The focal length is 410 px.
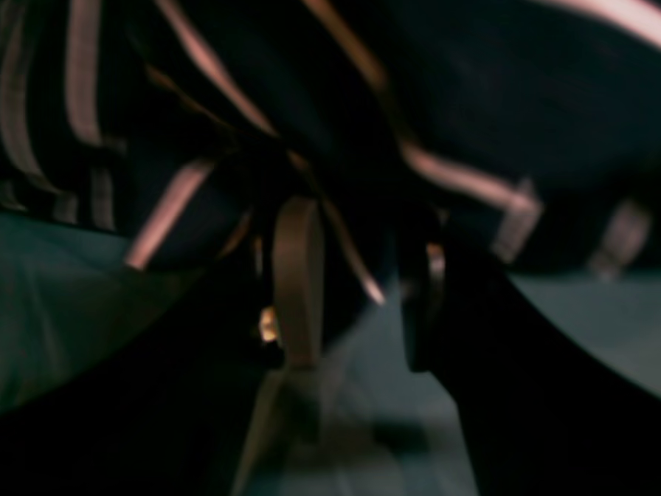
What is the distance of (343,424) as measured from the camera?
0.151m

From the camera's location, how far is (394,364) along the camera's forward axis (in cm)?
14.5

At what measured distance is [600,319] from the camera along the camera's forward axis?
0.124 meters

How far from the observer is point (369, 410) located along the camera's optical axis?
0.148 m

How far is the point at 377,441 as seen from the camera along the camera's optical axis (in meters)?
0.146

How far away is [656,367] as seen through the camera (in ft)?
0.394

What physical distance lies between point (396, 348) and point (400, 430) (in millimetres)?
29

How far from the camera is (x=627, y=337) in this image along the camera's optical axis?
123mm

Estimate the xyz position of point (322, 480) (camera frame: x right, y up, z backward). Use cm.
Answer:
(-0.3, -8.7, -15.2)

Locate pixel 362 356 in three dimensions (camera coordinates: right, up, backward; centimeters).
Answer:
(1.2, -4.0, -14.9)

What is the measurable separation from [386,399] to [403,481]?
2.8cm

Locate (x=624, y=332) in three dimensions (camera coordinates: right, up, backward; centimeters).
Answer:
(9.5, -2.7, -12.3)

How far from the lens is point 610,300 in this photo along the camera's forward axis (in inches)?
4.86

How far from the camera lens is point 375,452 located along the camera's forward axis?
0.146m
